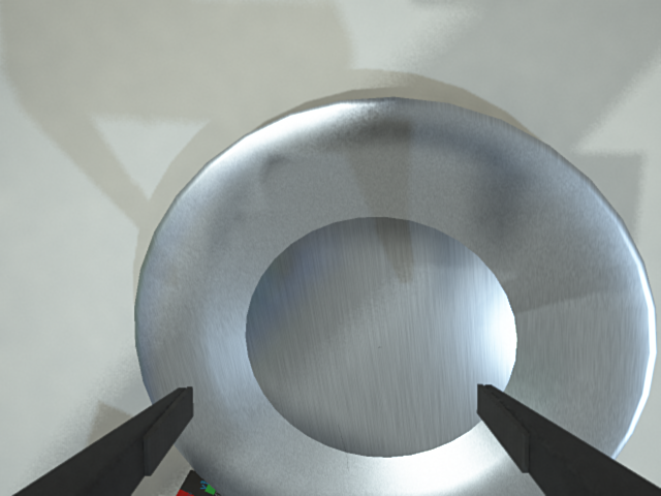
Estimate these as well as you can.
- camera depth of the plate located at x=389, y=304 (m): 0.197
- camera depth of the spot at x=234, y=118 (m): 0.185
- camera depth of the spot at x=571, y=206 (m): 0.160
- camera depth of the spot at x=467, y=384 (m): 0.205
